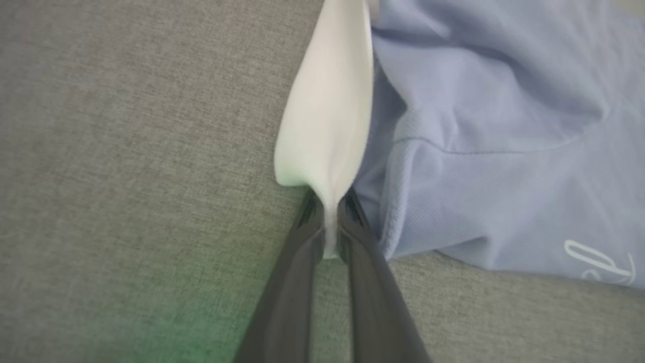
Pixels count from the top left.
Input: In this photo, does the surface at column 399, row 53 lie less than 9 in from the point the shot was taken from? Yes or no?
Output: yes
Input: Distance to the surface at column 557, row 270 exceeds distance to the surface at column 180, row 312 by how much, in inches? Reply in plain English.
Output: The depth offset of the surface at column 557, row 270 relative to the surface at column 180, row 312 is 0.8 in.
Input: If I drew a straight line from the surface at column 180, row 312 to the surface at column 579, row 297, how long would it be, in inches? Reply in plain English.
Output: Measured in 3D, the distance from the surface at column 180, row 312 to the surface at column 579, row 297 is 6.6 in.
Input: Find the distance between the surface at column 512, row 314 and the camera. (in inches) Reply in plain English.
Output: In this image, the depth of the surface at column 512, row 314 is roughly 3.8 in.
